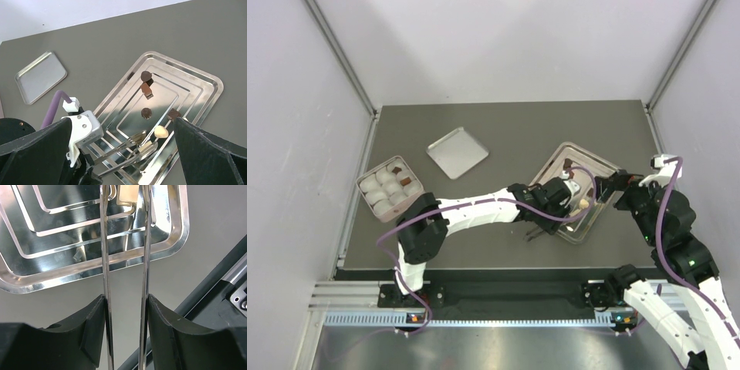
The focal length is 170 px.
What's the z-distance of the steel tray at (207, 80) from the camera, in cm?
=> That's 44.8 cm.
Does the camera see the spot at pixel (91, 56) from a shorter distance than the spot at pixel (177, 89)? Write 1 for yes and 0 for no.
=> 0
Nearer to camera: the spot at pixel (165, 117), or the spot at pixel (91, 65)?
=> The spot at pixel (165, 117) is in front.
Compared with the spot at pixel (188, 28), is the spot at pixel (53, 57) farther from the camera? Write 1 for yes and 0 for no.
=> 1
